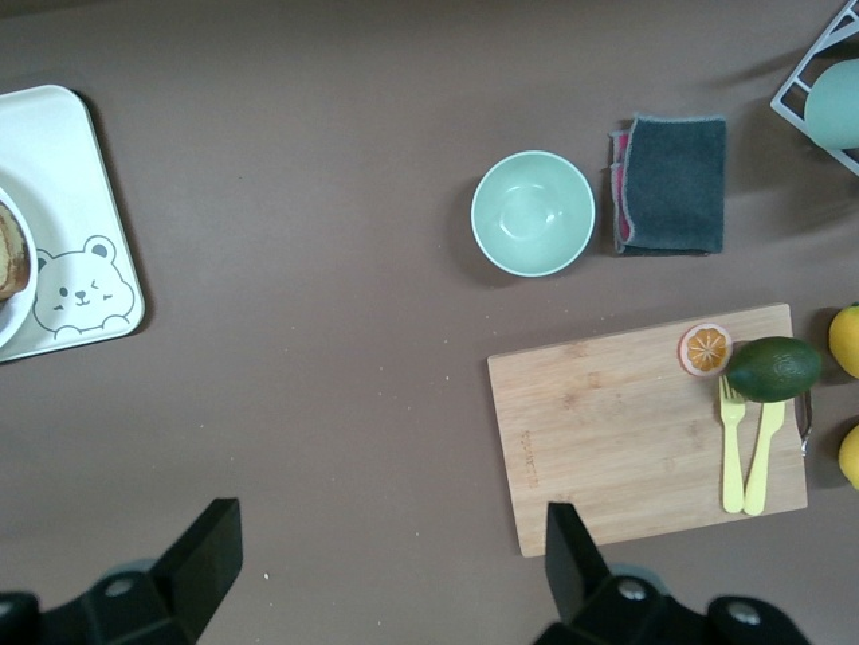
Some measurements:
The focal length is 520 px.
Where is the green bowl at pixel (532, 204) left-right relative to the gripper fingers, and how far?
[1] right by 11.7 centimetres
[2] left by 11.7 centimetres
[1]
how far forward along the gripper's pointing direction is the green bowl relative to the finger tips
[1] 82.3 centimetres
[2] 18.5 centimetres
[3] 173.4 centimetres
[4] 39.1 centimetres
[4]
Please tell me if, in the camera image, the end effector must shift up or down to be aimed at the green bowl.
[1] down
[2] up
[2]
